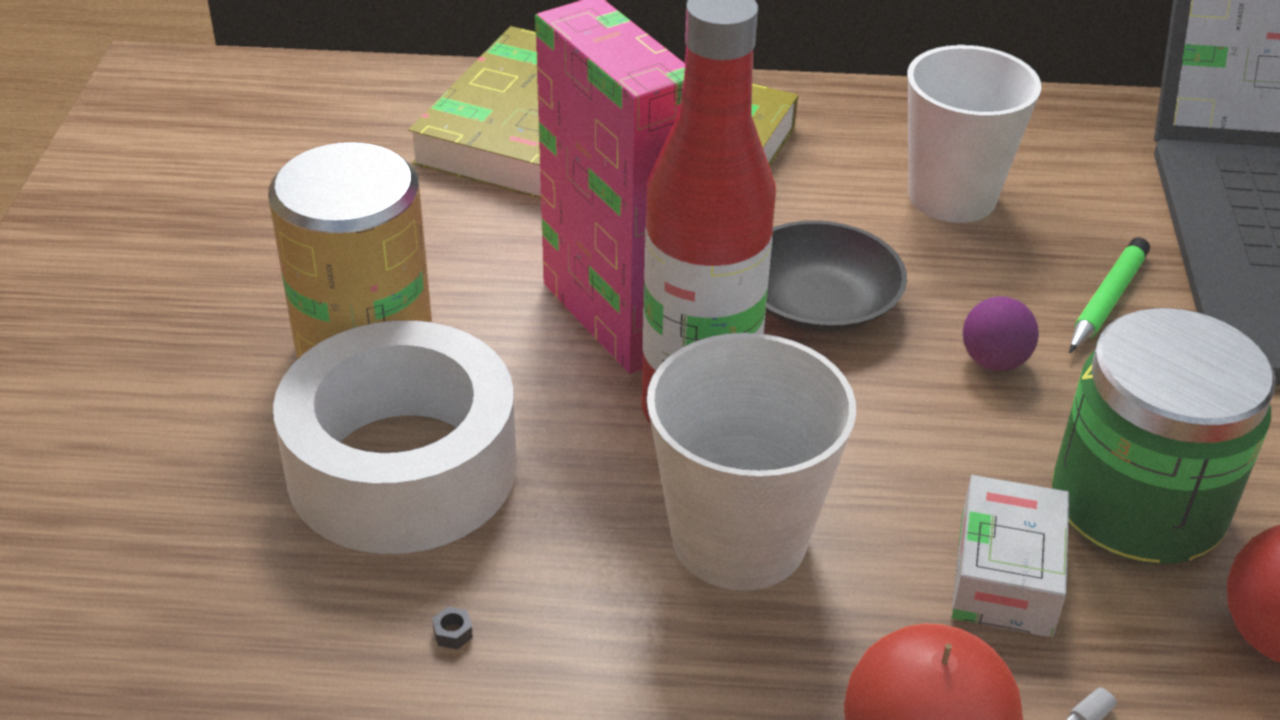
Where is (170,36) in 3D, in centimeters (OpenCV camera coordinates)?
(-69.2, -47.7, 226.3)

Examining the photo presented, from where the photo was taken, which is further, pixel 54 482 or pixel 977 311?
pixel 977 311

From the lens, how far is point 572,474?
763mm

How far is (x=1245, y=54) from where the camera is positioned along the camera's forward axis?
96.1 cm

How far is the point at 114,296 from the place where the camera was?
0.861 meters

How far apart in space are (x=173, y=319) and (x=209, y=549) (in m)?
0.176

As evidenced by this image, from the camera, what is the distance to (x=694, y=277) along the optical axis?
2.329 ft

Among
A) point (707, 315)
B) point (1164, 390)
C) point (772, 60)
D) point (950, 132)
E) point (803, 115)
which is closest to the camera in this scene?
point (1164, 390)

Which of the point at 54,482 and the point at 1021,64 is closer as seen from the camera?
the point at 54,482

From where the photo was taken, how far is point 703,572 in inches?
27.86

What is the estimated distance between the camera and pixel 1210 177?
3.107 feet

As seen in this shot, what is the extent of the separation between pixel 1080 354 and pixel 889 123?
0.790ft

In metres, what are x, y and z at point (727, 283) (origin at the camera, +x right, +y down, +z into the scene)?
(0.041, -0.036, 0.712)

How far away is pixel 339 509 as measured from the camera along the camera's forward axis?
70.8 cm

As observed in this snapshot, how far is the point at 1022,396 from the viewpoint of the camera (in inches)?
31.97

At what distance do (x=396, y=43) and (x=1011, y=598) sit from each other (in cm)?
83.4

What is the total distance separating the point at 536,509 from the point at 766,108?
1.147 ft
